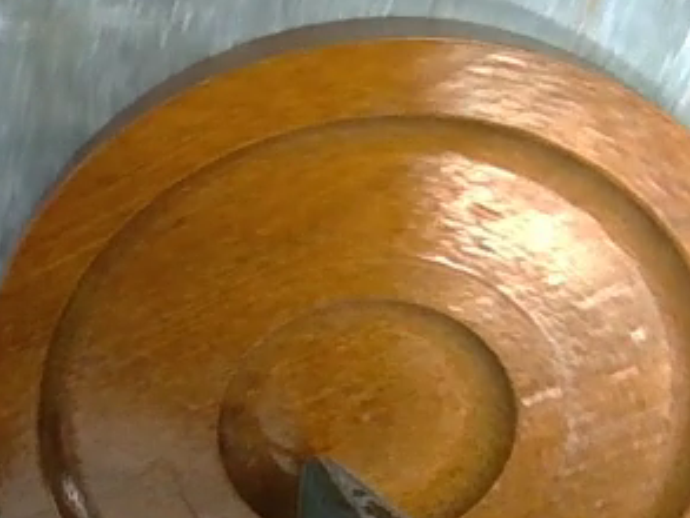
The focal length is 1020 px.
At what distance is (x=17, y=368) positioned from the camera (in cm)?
13.1

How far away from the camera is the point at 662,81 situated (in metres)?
0.14

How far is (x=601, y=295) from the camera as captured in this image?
137 mm

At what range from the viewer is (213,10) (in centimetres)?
12.7

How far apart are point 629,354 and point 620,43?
39 millimetres

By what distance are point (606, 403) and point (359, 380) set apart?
0.107 ft

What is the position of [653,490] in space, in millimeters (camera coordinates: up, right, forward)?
(-32, 41, 149)

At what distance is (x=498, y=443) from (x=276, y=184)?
4.9 centimetres

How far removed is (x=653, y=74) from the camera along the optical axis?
136mm

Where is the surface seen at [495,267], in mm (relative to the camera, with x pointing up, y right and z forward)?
(-1, 18, 134)

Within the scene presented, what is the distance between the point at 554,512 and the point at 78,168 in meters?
0.08

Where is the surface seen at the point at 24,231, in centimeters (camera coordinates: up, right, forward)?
(0.4, -4.4, 13.5)

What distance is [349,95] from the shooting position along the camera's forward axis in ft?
0.40

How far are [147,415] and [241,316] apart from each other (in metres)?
0.02

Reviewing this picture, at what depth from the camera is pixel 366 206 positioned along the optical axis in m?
0.13

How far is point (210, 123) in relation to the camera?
0.399 feet

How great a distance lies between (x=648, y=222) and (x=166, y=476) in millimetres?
71

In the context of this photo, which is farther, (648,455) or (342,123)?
(648,455)

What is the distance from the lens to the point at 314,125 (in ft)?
0.41
